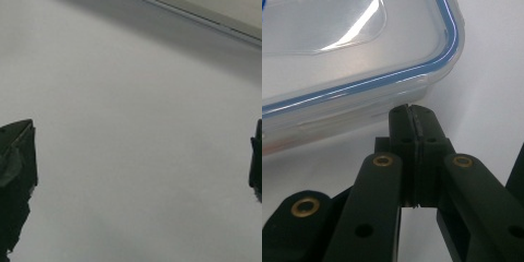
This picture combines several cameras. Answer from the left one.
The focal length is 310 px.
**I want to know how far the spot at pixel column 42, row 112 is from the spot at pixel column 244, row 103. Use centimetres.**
14.6 cm.

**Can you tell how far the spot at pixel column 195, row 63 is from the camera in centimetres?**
24.9 cm.

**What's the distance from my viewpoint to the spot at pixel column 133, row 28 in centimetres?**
27.4 cm.

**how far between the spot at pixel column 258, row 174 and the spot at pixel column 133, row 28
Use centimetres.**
20.8 cm.

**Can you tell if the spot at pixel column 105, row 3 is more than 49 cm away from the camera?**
No.

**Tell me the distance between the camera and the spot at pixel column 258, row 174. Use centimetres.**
9.8 cm.

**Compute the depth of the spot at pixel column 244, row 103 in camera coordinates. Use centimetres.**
22.8 cm.

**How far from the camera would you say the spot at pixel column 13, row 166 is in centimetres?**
8.0 cm.

